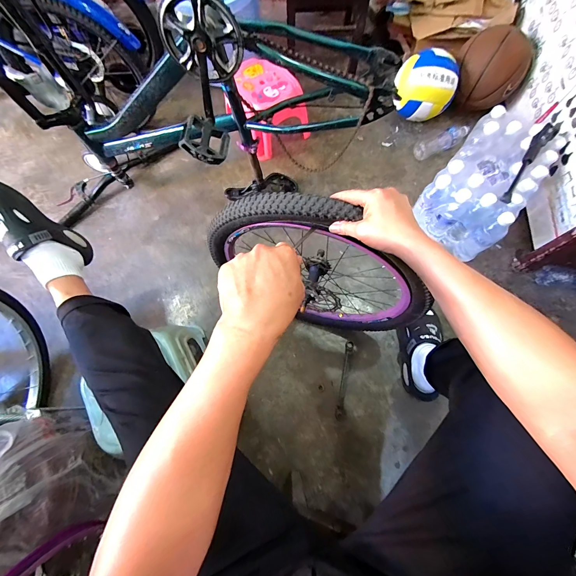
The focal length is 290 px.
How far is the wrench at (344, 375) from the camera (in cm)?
81.4
